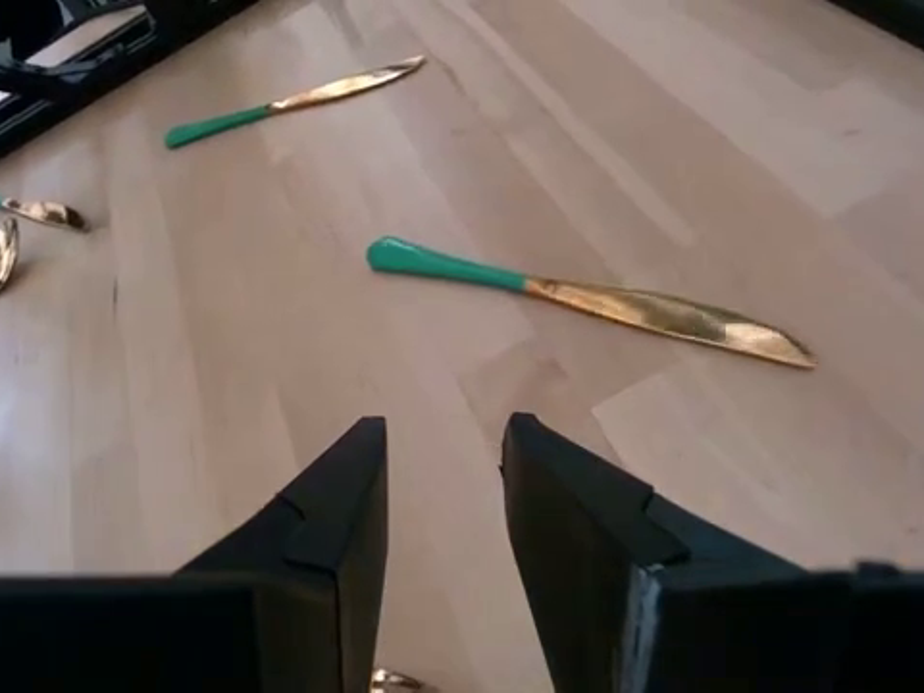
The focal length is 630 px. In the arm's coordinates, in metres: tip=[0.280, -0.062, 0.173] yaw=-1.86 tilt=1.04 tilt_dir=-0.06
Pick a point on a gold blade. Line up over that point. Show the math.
Gold blade: at (663, 314)
Spot straight below the gripper: (577, 643)
Offset right in the picture ~ 0.064 m
Offset up in the picture ~ 0.134 m
Picture right, in the arm's axes = (cos(yaw), sin(yaw)) = (cos(-1.86), sin(-1.86)) = (-0.285, -0.958)
Picture up, in the arm's axes = (-sin(yaw), cos(yaw)) = (0.958, -0.285)
Move = offset right * picture right + offset up * picture up = 0.064 * (-0.285, -0.958) + 0.134 * (0.958, -0.285) = (0.110, -0.100) m
Goal = tip + move = (0.280, -0.062) + (0.110, -0.100) = (0.390, -0.162) m
Length of the move = sqrt(0.110**2 + (-0.100)**2) = 0.149 m
Lined up before the move (within 0.02 m)? 0.149 >= 0.02, so no
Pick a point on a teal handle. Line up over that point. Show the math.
Teal handle: at (397, 256)
Spot straight below the gripper: (577, 643)
Offset right in the picture ~ -0.063 m
Offset up in the picture ~ 0.209 m
Picture right, in the arm's axes = (cos(yaw), sin(yaw)) = (cos(-1.86), sin(-1.86)) = (-0.285, -0.958)
Picture up, in the arm's axes = (-sin(yaw), cos(yaw)) = (0.958, -0.285)
Move = offset right * picture right + offset up * picture up = -0.063 * (-0.285, -0.958) + 0.209 * (0.958, -0.285) = (0.218, 0.001) m
Goal = tip + move = (0.280, -0.062) + (0.218, 0.001) = (0.498, -0.061) m
Length of the move = sqrt(0.218**2 + 0.001**2) = 0.218 m
Lined up before the move (within 0.02 m)? 0.218 >= 0.02, so no
